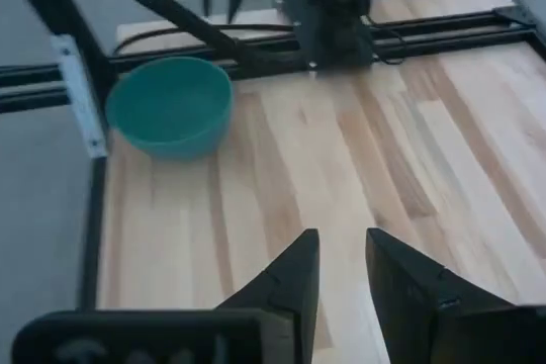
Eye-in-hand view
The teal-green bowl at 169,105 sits 42.7 centimeters from the gripper's fingertips.
